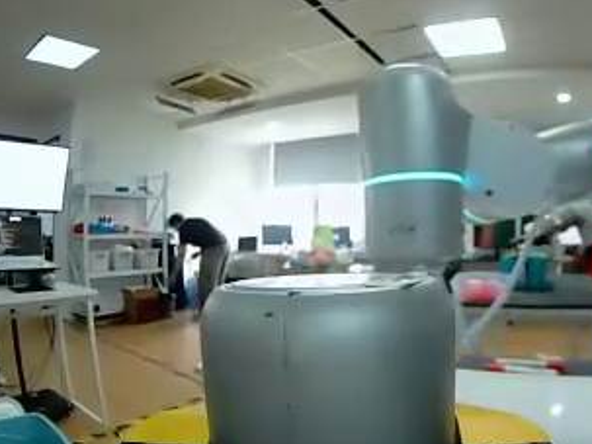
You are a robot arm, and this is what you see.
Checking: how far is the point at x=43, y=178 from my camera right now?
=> Estimated at 1.936 metres.
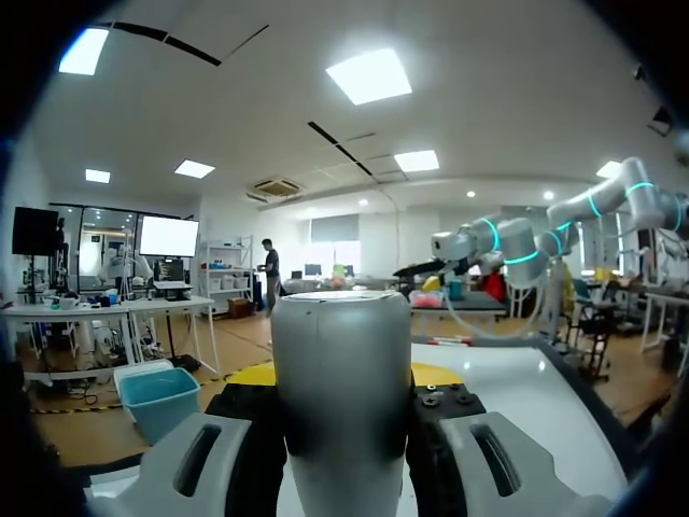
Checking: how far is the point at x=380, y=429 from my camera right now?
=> Estimated at 0.066 metres.
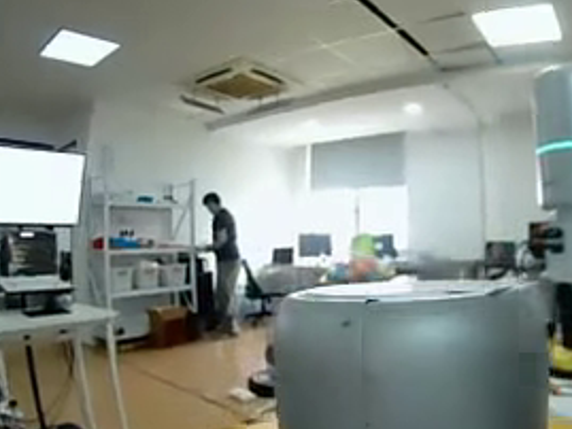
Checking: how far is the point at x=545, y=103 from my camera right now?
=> Estimated at 0.494 metres.
